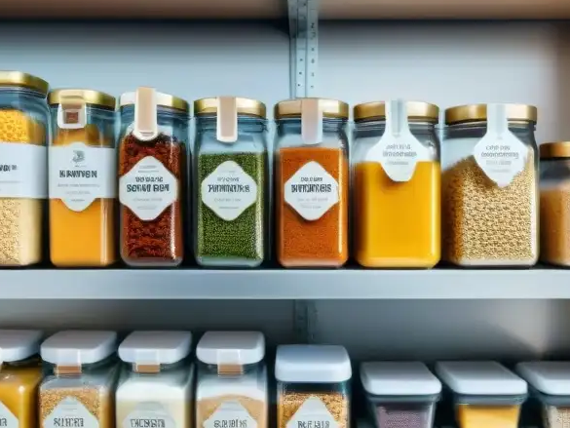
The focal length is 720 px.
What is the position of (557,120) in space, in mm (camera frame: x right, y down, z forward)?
(511, -174, 1363)

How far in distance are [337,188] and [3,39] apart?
29.5 inches

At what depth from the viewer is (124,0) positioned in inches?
47.1

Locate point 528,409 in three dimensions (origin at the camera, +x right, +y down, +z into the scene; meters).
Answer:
(0.42, 0.34, 1.23)

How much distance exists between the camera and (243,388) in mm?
1032

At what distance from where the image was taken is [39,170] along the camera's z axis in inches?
41.5

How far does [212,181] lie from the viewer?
3.38 ft

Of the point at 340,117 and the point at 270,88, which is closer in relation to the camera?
the point at 340,117

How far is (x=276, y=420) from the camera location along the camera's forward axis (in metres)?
1.06

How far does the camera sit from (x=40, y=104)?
43.5 inches

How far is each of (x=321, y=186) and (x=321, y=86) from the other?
39cm

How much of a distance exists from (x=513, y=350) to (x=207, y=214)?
26.8 inches

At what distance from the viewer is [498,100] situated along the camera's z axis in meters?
1.36

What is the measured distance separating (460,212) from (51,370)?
66 cm

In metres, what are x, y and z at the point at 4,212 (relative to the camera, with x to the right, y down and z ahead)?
(-0.40, 0.00, 1.03)

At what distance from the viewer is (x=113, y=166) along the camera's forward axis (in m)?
1.06

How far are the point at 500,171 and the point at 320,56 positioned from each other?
1.54 ft

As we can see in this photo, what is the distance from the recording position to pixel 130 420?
3.35 ft

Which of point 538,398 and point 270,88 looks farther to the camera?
point 270,88

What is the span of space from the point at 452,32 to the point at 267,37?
0.35 m

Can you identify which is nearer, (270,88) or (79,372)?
(79,372)
